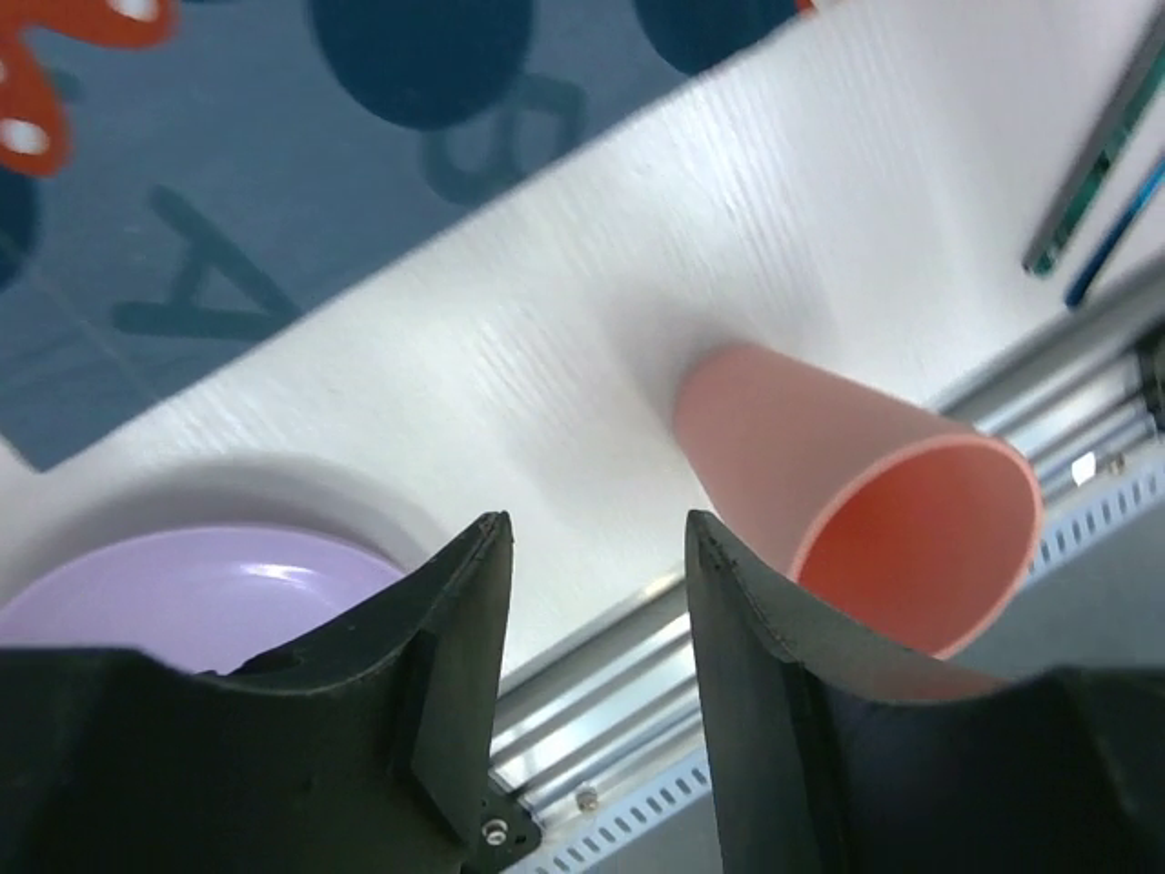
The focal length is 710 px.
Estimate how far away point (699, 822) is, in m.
0.433
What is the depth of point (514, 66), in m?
0.240
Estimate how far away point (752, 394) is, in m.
0.261
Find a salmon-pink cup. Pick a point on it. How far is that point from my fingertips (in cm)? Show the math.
Where the fingertips would meet: pixel (596, 530), depth ~ 14.9 cm
Salmon-pink cup: pixel (903, 514), depth ~ 26.1 cm
Forward = object depth - fingertip depth = 26.1 - 14.9 = 11.2 cm
Right of the fingertips ~ 11.4 cm
Down from the fingertips ~ 0.9 cm
Straight-line distance = sqrt(forward**2 + right**2 + down**2) = sqrt(11.2**2 + 11.4**2 + 0.9**2) = 16.0 cm
